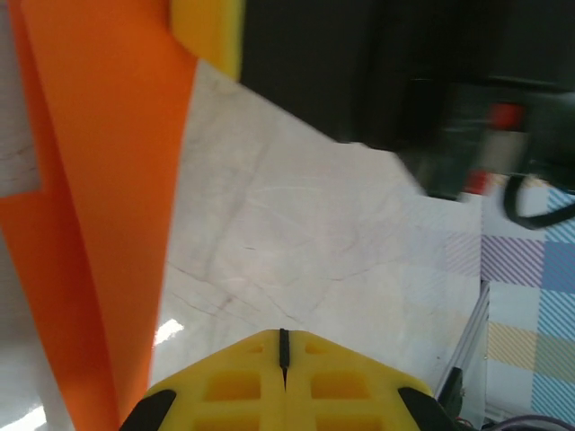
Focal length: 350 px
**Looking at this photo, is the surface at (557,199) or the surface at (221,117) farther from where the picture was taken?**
surface at (557,199)

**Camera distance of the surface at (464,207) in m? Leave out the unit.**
0.441

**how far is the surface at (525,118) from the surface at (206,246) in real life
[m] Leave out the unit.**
0.105

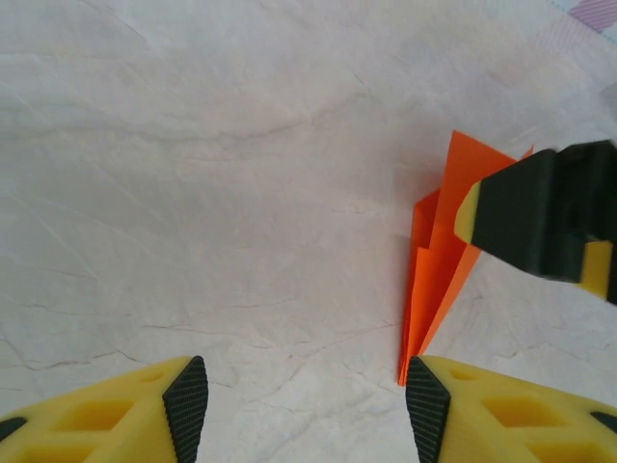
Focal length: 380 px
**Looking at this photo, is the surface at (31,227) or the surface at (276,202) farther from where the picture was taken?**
surface at (276,202)

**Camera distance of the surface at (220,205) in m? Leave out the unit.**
0.224

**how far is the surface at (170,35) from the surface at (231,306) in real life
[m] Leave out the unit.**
0.175

